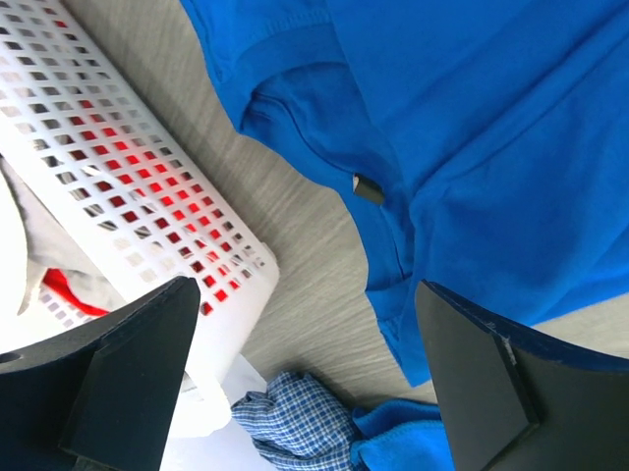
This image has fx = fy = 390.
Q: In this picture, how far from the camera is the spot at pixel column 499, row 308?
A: 16.8 cm.
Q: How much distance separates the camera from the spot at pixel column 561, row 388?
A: 6.4 cm.
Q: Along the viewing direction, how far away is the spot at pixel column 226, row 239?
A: 24.5 cm.
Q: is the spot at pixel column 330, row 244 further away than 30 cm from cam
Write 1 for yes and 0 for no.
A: 0
